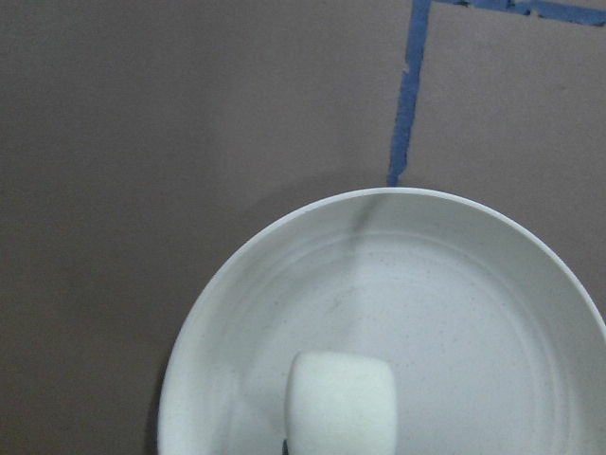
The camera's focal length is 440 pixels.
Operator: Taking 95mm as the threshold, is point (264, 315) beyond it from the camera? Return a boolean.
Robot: True
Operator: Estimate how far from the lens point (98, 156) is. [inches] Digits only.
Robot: 9.1
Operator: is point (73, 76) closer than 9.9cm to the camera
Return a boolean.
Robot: False
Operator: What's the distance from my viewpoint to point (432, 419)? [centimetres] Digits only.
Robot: 21.3
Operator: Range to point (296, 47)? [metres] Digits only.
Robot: 0.236
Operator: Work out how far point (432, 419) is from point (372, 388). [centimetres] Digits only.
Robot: 9.1
